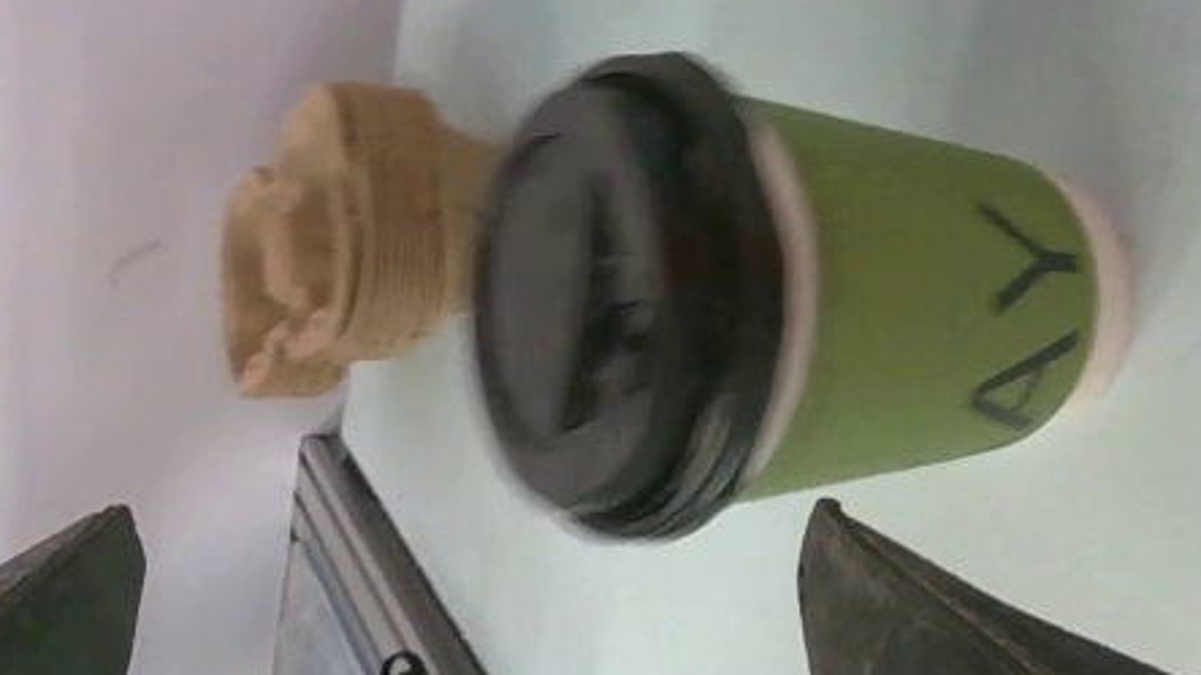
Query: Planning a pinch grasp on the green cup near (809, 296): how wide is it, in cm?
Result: about 7.2 centimetres
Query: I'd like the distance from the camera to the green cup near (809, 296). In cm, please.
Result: about 18.7 centimetres
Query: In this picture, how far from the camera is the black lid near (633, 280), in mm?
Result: about 194 millimetres
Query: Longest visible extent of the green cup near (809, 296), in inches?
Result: about 4.7 inches
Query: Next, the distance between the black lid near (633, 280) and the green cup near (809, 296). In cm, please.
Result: about 2.8 centimetres
